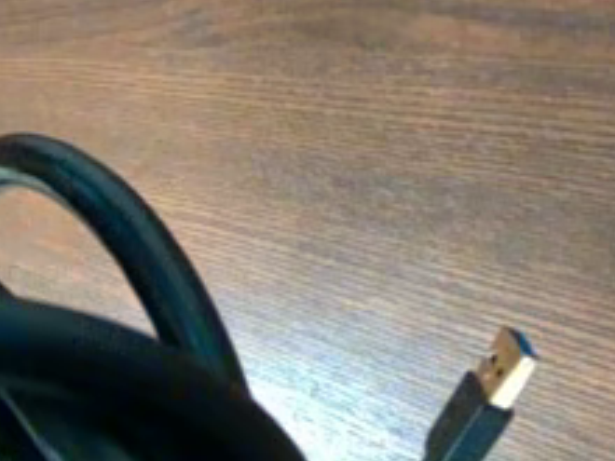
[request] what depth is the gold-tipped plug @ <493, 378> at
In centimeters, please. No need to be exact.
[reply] ~18 cm.
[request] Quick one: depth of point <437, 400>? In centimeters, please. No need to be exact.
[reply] ~25 cm.
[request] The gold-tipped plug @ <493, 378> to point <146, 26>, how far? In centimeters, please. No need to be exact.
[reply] ~24 cm.
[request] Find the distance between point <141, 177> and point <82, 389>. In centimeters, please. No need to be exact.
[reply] ~29 cm.
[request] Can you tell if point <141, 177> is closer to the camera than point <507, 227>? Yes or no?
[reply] No.
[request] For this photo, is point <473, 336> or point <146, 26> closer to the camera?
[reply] Point <473, 336>.
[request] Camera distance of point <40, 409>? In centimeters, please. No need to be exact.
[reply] ~7 cm.
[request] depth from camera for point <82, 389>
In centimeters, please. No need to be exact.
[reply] ~7 cm.
